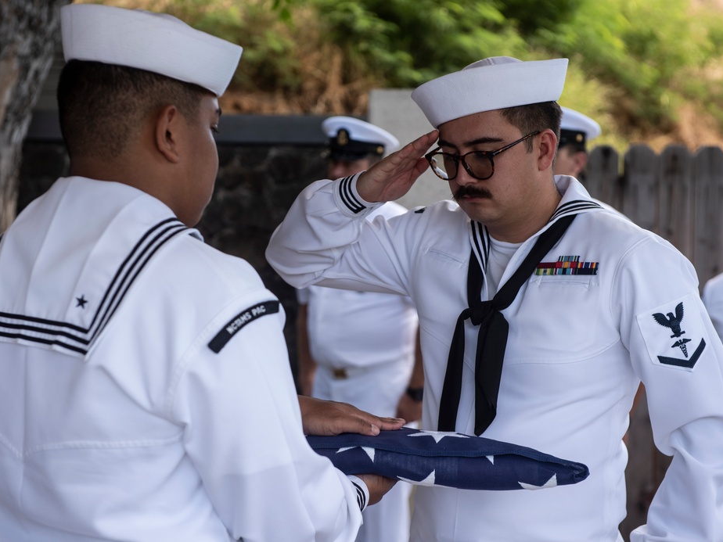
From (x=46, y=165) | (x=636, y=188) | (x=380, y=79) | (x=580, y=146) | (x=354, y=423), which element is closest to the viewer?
(x=354, y=423)

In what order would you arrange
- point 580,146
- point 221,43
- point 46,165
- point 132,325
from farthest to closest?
point 46,165, point 580,146, point 221,43, point 132,325

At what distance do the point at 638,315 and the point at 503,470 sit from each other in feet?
1.77

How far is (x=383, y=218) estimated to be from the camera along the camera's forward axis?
8.85 feet

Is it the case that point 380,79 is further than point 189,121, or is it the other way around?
point 380,79

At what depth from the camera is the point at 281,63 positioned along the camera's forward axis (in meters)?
7.61

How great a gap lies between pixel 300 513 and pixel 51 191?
0.78 meters

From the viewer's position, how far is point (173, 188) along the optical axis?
1.56 metres

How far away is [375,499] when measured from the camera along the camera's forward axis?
1.85 metres

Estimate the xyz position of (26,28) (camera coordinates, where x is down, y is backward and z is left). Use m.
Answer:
(-1.10, -3.63, 1.51)

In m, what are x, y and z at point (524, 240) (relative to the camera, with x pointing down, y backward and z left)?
(-0.09, -2.38, -0.48)

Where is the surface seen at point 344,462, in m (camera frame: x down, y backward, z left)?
(0.43, -1.81, 0.04)

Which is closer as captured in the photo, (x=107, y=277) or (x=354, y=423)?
(x=107, y=277)

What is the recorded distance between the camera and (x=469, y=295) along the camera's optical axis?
228 centimetres

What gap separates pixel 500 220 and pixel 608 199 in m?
2.82

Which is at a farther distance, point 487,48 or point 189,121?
point 487,48

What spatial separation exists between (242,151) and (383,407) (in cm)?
219

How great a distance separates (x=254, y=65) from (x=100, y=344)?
6714mm

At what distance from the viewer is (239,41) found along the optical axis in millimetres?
8098

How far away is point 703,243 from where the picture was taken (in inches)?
192

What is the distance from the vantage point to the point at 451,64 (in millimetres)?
7923

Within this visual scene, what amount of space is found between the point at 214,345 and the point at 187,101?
526 mm

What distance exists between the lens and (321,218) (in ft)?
8.31
